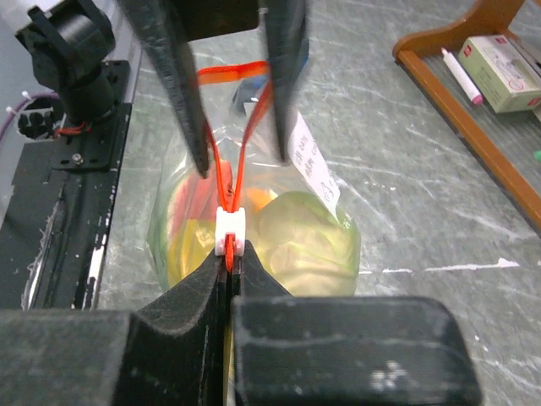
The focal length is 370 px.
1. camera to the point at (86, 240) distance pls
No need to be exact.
Estimated at 38 centimeters.
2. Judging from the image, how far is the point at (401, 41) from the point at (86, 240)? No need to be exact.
Around 49 centimeters, point to point.
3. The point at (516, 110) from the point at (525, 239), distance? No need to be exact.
Looks like 18 centimeters.
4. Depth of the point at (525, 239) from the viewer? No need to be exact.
41 centimeters, roughly.
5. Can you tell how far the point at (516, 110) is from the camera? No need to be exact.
That's 48 centimeters.
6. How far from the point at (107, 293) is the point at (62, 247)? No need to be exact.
Roughly 8 centimeters.
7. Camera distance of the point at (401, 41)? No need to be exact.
Estimated at 53 centimeters.
